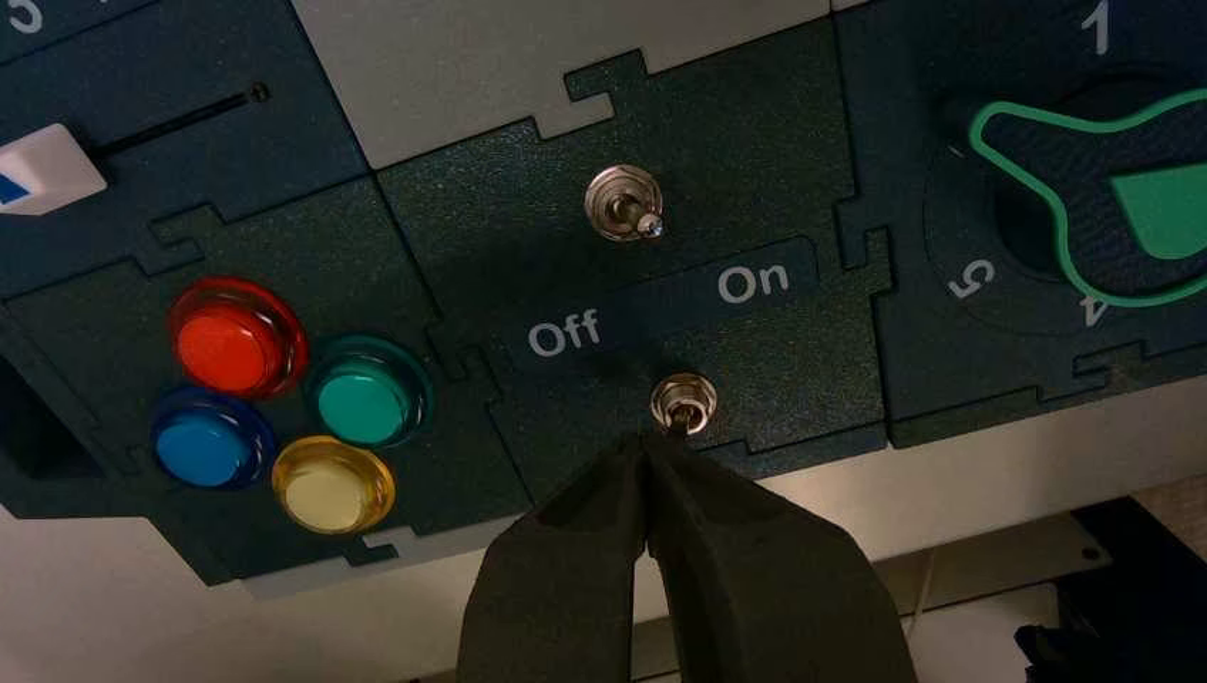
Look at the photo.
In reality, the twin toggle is 1.7 cm wide.
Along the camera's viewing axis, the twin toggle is 13.3 cm out.
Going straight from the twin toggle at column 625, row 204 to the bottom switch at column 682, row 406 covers 5.3 cm.
